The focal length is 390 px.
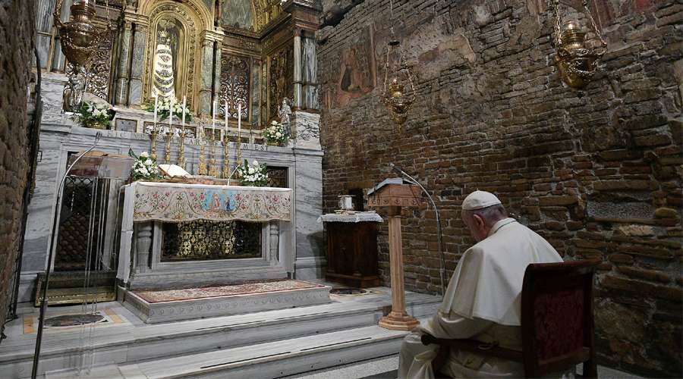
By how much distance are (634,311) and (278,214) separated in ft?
16.1

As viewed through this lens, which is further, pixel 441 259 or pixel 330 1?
pixel 330 1

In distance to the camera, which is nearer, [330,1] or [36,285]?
[36,285]

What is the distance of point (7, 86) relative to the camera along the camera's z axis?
7.91 ft

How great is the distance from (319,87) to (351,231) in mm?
4013

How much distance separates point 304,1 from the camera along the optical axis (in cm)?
927

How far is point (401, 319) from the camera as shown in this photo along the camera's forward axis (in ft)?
15.3

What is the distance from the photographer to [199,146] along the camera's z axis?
7273 mm

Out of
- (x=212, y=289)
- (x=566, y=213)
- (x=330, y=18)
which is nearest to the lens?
(x=566, y=213)

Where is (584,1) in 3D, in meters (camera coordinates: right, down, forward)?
(2.62, -2.03, 4.16)

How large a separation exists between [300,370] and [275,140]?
549cm

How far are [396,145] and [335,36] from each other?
3492 millimetres

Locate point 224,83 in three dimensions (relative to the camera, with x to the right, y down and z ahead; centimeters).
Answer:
(-312, -283, 1026)

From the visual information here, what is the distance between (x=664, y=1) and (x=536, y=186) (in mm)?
2308

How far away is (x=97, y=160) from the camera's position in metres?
4.97

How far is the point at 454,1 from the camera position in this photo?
6.35m

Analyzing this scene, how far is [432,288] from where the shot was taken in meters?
6.38

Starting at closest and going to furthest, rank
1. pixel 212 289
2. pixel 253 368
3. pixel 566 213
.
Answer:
pixel 253 368 → pixel 566 213 → pixel 212 289

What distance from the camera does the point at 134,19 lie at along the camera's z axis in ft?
29.9

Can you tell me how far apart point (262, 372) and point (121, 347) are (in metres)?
1.33

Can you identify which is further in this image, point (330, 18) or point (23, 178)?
point (330, 18)

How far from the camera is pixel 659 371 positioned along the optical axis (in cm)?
368

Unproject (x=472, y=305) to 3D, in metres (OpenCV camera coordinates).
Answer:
(0.71, 0.63, 2.08)
